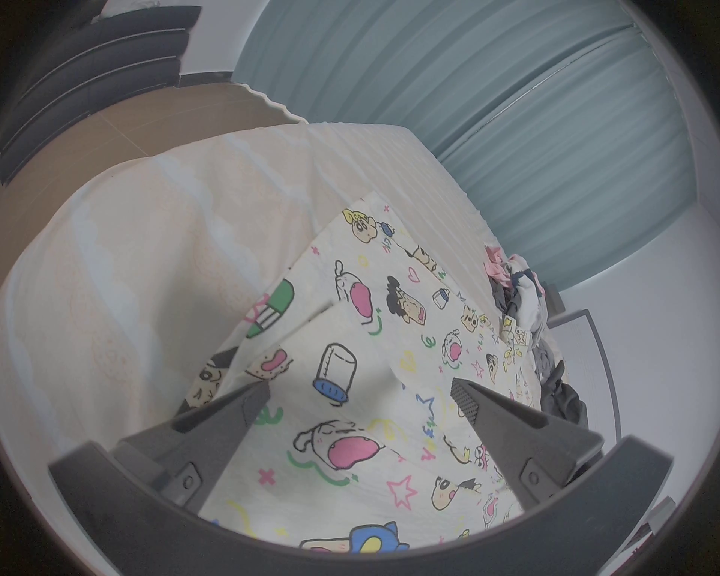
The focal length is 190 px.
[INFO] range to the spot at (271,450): 0.07 metres.
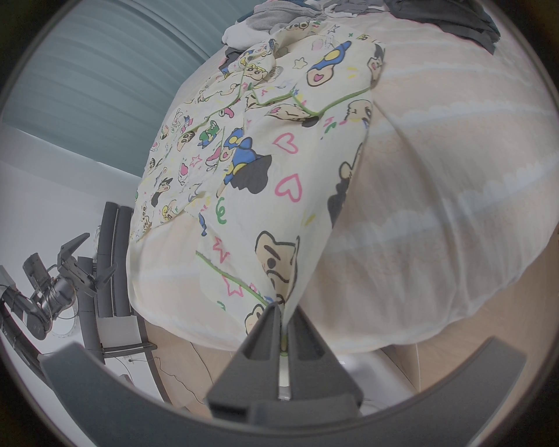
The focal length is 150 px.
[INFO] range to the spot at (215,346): 0.17 metres.
